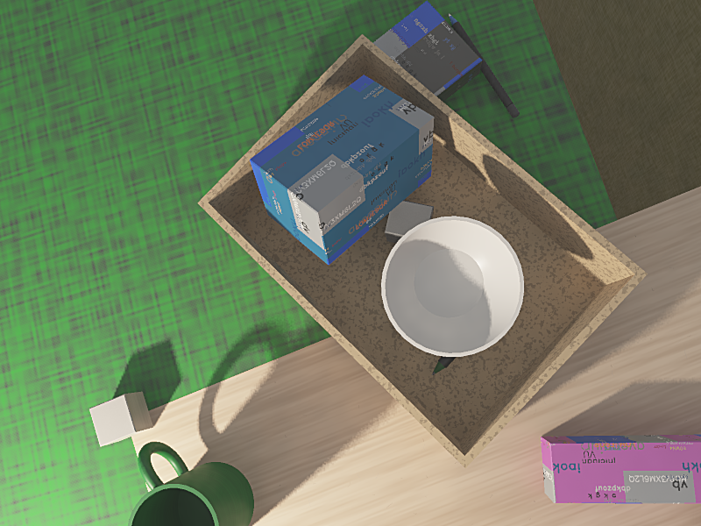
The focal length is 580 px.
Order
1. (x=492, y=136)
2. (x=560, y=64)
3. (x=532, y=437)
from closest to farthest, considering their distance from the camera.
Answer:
(x=532, y=437)
(x=492, y=136)
(x=560, y=64)

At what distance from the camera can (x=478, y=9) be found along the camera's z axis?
56.7 cm

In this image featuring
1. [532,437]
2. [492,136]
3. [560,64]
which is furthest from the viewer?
[560,64]

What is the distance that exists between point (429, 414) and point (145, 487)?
0.879ft

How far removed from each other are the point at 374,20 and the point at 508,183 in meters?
0.222

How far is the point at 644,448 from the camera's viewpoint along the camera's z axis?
45.6cm

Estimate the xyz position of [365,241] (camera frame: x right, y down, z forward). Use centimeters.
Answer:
(1.4, -2.0, 54.2)

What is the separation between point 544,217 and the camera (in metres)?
0.493

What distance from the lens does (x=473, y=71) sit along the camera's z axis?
21.31 inches

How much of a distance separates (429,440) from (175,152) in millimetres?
367

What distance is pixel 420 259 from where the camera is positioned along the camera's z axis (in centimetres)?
48.3

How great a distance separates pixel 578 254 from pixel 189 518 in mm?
413

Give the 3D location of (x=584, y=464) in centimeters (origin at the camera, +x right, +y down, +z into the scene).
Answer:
(18.4, 15.8, 45.9)

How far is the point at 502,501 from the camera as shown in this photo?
0.496 metres

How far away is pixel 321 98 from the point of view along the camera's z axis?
1.674 feet

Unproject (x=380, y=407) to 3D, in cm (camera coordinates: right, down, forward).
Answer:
(2.7, 12.8, 52.0)

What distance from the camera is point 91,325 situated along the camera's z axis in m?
0.564

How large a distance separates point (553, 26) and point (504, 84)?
959mm

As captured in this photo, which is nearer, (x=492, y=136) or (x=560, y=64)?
(x=492, y=136)

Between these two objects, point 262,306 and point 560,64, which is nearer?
point 262,306

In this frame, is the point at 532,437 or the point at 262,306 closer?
the point at 532,437

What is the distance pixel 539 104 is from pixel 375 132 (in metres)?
0.190

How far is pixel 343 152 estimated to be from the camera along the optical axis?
17.40 inches
